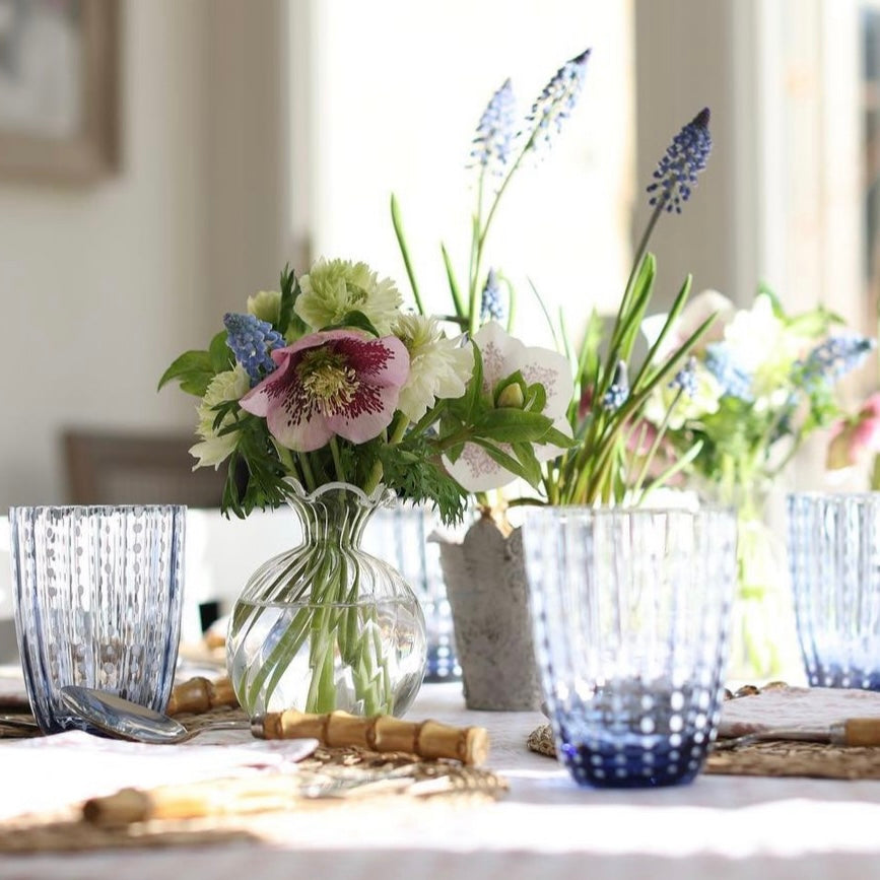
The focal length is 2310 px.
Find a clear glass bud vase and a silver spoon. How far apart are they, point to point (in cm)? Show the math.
Clear glass bud vase: pixel (328, 617), depth ≈ 101.3 cm
Silver spoon: pixel (134, 717), depth ≈ 100.2 cm
Offset across the image ≈ 9.4 cm
Depth offset = 101.3 - 100.2 = 1.1 cm
Straight-line distance = √(offset across the image² + depth offset²) = √(9.4² + 1.1²) = 9.5 cm
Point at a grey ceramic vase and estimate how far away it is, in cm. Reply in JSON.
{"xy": [492, 619], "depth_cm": 115.4}
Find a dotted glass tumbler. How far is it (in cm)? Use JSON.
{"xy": [630, 635], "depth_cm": 86.1}
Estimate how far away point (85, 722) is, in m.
0.994
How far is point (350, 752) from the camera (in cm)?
94.2
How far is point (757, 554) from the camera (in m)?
1.365
